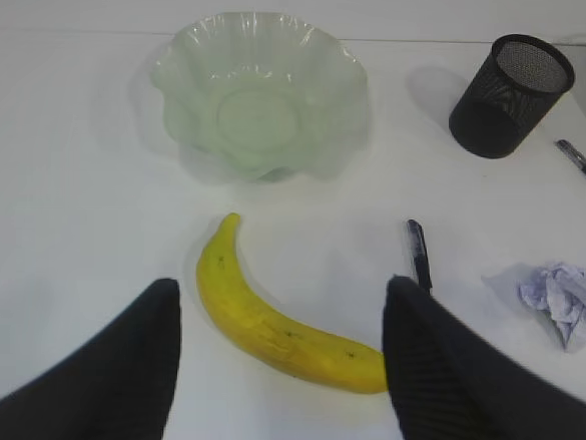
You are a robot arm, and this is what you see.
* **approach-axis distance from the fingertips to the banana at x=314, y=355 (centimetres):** 19.4
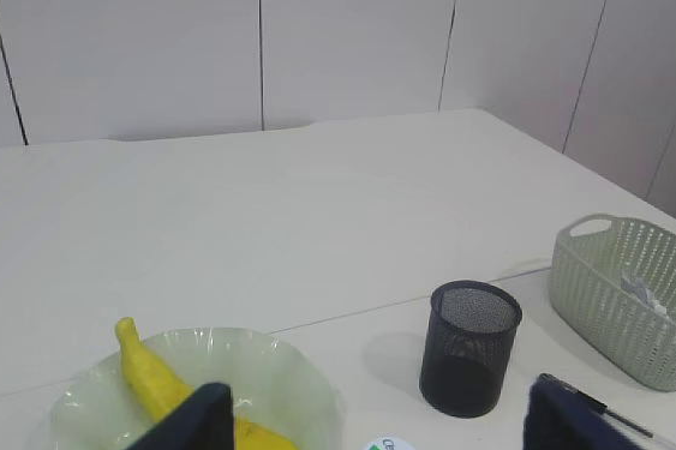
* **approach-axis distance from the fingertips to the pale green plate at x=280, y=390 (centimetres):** 35.4
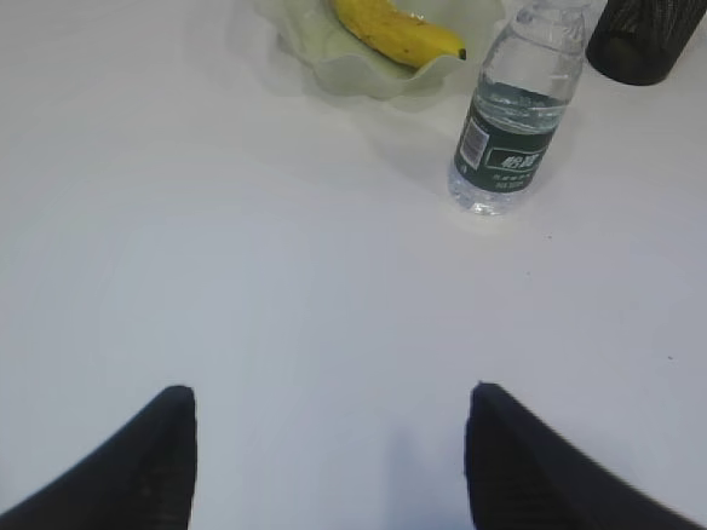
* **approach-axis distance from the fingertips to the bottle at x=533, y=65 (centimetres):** 27.3
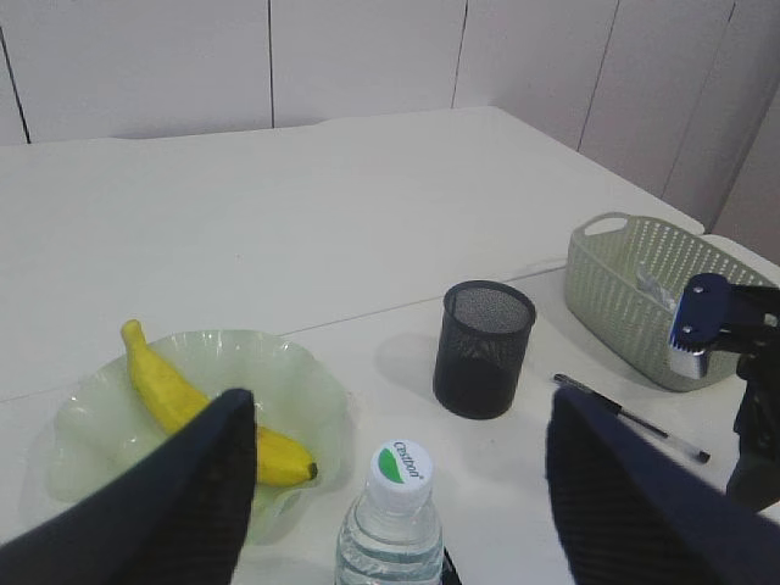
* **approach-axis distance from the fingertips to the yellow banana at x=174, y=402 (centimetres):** 32.2
